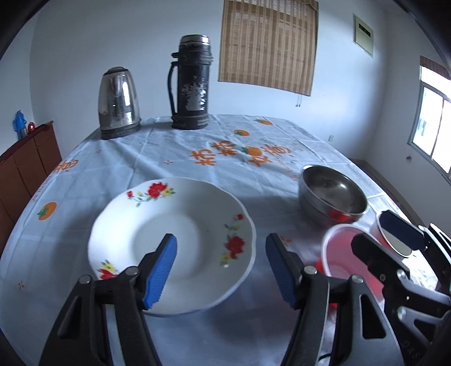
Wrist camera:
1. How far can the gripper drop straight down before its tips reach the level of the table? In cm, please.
I'd estimate 7.1 cm.
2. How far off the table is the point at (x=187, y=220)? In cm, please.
Its height is 1.5 cm.
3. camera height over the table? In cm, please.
It's 17.9 cm up.
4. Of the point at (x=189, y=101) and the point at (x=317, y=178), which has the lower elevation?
The point at (x=317, y=178) is lower.
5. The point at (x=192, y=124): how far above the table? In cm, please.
Its height is 2.0 cm.
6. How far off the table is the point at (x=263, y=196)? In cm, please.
Its height is 0.0 cm.
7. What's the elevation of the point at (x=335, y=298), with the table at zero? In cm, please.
Its height is 10.8 cm.
